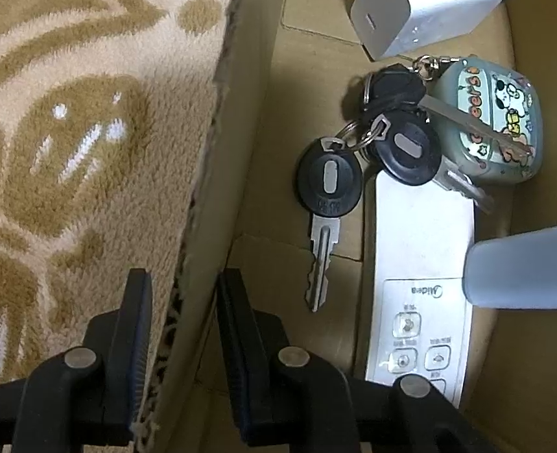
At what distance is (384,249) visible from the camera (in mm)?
155

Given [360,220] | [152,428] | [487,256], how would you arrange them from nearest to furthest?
[152,428] < [487,256] < [360,220]

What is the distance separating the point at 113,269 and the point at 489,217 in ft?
0.561

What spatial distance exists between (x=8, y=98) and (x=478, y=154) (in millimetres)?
238

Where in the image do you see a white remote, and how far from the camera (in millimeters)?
(420,287), 153 millimeters

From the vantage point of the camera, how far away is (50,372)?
6.5cm

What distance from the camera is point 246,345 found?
85 millimetres

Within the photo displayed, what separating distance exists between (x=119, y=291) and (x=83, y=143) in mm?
74

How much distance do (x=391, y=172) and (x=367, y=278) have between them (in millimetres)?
43

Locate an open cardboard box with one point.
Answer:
[240, 78]

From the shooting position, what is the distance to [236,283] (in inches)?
4.29

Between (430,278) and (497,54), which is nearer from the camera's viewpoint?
(430,278)

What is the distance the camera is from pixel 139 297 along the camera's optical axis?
9.6cm

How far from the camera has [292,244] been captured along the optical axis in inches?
6.46

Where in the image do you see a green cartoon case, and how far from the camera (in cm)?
(489,117), 15.1 cm

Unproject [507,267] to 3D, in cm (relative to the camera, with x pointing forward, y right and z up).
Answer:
(12.6, 8.3, -1.7)

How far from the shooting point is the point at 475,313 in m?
0.164

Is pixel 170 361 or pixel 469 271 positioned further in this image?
pixel 469 271

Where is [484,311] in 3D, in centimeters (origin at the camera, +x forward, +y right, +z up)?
(16.3, 9.6, -4.0)

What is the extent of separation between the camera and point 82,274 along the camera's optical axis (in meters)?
0.163
